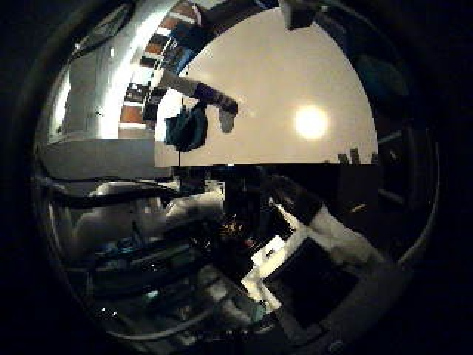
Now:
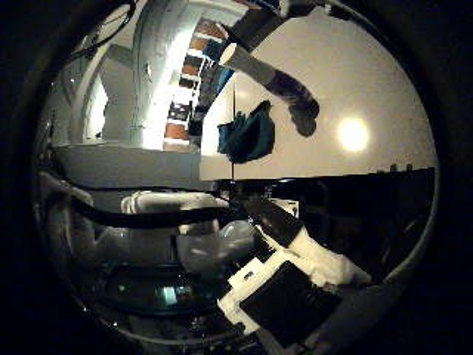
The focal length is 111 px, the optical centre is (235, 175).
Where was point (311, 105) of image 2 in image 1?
[230, 108]
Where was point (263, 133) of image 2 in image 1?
[198, 128]
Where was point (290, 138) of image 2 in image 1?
[217, 133]
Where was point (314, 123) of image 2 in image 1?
[232, 122]
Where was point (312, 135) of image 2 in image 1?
[231, 132]
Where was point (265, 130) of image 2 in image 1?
[199, 126]
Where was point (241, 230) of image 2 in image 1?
[177, 203]
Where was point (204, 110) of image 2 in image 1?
[161, 94]
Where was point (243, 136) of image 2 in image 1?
[183, 130]
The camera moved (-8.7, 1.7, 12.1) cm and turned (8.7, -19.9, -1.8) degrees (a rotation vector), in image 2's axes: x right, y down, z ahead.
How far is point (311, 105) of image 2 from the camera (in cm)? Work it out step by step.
Same point in image 1: (230, 108)
Lens distortion: too large to triangulate
Depth ≈ 23.8 cm
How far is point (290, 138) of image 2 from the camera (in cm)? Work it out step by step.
Same point in image 1: (217, 133)
Lens distortion: too large to triangulate
Depth ≈ 31.0 cm
